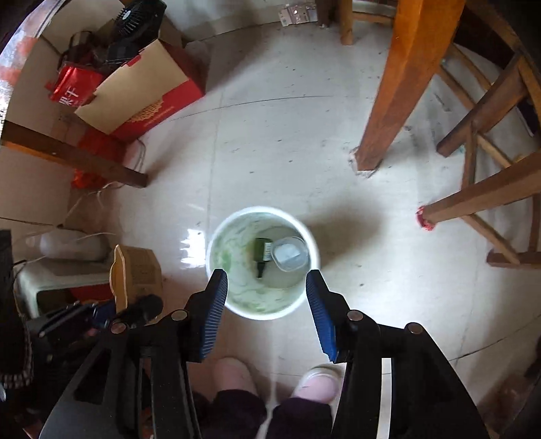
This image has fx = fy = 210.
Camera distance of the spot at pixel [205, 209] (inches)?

21.0

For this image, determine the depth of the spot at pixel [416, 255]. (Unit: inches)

16.2

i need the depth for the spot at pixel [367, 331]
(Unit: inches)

2.6

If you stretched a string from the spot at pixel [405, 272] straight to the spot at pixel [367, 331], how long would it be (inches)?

18.0

